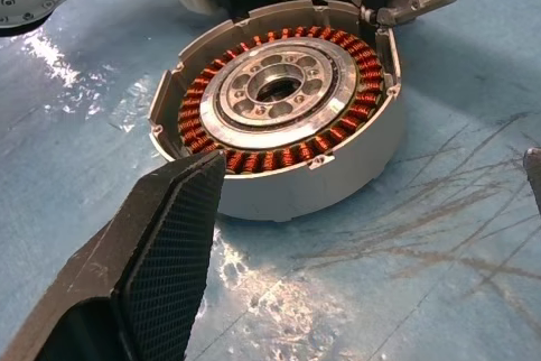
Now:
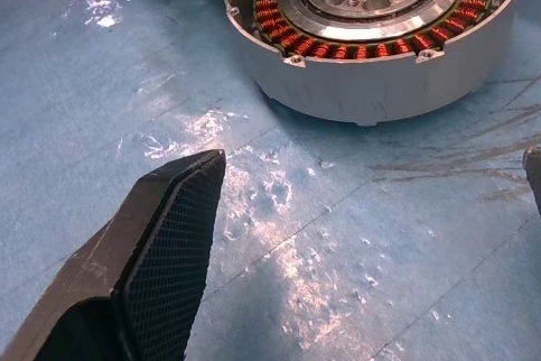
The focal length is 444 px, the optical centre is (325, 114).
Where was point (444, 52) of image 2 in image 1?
[334, 156]
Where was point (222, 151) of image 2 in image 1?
hidden
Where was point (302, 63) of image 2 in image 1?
hidden
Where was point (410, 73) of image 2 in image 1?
[308, 178]
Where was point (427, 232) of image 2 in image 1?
[340, 315]
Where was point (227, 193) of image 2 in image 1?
hidden
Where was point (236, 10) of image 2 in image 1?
[160, 128]
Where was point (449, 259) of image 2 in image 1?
[360, 340]
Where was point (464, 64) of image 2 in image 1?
[356, 161]
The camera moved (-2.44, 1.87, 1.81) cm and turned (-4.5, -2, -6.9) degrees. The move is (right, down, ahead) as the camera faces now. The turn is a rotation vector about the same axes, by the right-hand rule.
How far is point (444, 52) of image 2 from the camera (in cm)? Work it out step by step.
In image 1: (334, 156)
Lens distortion: small
Without the rotation = (334, 156) rotated by (4.5, 2, 6.9) degrees = (346, 123)
Shift in x = 346 - 444 = -98 px
Pixels from centre = 346 - 325 = 21 px
Depth = (focal length · move right - pixels from centre · move ahead) / shift = (444 · (-2.44) - 21 · 1.81) / (-98) = (-1083.36 - 38.01) / (-98) = -1121.37 / (-98) = 11.4 cm
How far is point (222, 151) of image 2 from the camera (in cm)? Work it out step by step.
In image 1: hidden, so can't triangulate
Estimated depth ≈ 10.1 cm
